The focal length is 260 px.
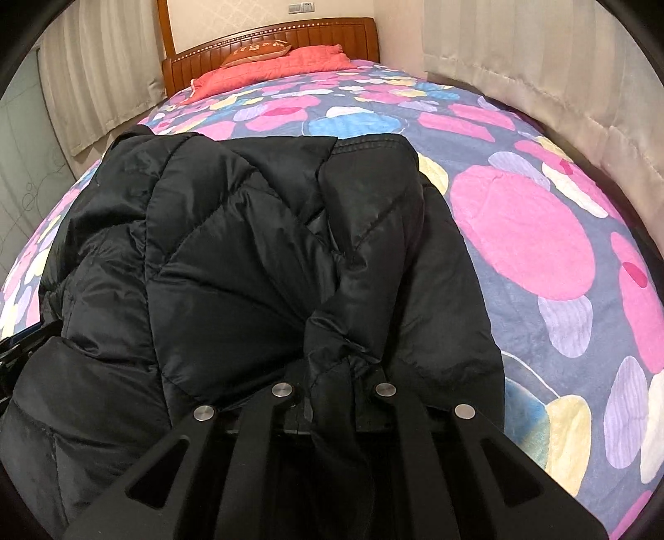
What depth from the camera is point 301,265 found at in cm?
12.2

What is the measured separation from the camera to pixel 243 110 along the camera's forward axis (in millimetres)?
481

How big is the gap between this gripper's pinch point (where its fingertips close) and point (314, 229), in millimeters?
63

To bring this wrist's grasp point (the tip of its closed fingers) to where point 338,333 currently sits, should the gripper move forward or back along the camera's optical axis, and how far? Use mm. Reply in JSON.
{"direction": "back", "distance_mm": 29}

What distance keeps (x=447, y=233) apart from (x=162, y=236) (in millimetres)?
161

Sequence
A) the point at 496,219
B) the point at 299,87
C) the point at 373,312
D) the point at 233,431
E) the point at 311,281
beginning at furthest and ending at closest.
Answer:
the point at 299,87
the point at 496,219
the point at 311,281
the point at 373,312
the point at 233,431

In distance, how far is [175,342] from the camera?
107 millimetres

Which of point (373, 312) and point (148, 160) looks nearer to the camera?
point (373, 312)

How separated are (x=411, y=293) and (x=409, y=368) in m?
0.04

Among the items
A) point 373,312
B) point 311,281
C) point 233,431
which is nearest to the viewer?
point 233,431

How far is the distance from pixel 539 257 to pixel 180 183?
258 millimetres

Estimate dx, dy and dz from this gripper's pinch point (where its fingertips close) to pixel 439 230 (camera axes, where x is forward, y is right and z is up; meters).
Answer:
(0.004, 0.057, 0.064)

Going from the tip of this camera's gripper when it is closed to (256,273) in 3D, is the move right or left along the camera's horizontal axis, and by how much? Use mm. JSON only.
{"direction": "left", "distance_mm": 40}

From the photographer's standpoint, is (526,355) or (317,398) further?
(526,355)

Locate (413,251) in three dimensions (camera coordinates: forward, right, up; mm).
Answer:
(122, 39, 13)

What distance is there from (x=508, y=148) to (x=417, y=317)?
0.35 m

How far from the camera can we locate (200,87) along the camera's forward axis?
102.8cm

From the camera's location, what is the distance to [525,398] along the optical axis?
10.2 cm

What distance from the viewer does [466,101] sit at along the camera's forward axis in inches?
17.89

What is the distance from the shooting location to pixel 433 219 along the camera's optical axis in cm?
13.7

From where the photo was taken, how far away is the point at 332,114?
0.38 meters

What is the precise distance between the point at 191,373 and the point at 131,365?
43mm

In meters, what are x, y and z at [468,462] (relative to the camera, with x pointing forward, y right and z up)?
(0.046, 0.034, -0.047)

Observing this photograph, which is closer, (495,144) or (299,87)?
(495,144)

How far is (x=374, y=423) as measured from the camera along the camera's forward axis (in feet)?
0.23

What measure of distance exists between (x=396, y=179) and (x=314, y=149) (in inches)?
2.18

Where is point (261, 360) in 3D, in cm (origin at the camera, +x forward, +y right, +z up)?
(11.4, -3.6, -4.0)
